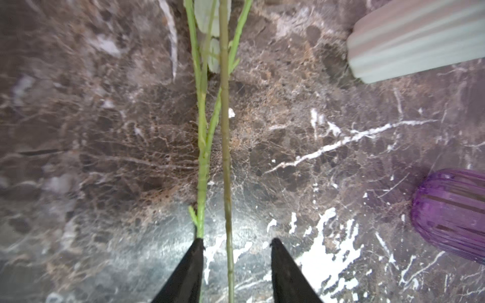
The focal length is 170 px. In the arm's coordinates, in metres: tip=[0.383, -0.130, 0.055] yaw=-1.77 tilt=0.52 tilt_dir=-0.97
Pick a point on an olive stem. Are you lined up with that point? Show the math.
Olive stem: pixel (226, 157)
Going straight down, the gripper lands at: (216, 212)
Error right in the picture ≈ 0.007 m
Error up in the picture ≈ 0.042 m
Picture right, in the arm's axes = (cos(yaw), sin(yaw)) = (cos(-1.77), sin(-1.77)) = (-0.198, -0.980)
Picture up, in the arm's axes = (-sin(yaw), cos(yaw)) = (0.980, -0.198)
Move = error right * picture right + error up * picture up = 0.007 * (-0.198, -0.980) + 0.042 * (0.980, -0.198) = (0.040, -0.015) m
Target = tip + move = (0.383, -0.130) + (0.040, -0.015) = (0.423, -0.145) m
Length of the move = sqrt(0.040^2 + (-0.015)^2) = 0.043 m
Lined up (within 0.02 m)? 0.043 >= 0.02, so no
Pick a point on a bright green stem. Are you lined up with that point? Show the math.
Bright green stem: pixel (202, 157)
Going straight down, the gripper lands at: (216, 212)
Error right in the picture ≈ -0.012 m
Error up in the picture ≈ 0.044 m
Picture right, in the arm's axes = (cos(yaw), sin(yaw)) = (cos(-1.77), sin(-1.77)) = (-0.198, -0.980)
Picture up, in the arm's axes = (-sin(yaw), cos(yaw)) = (0.980, -0.198)
Move = error right * picture right + error up * picture up = -0.012 * (-0.198, -0.980) + 0.044 * (0.980, -0.198) = (0.045, 0.003) m
Target = tip + move = (0.383, -0.130) + (0.045, 0.003) = (0.428, -0.127) m
Length of the move = sqrt(0.045^2 + 0.003^2) = 0.045 m
Lined up (within 0.02 m)? 0.045 >= 0.02, so no
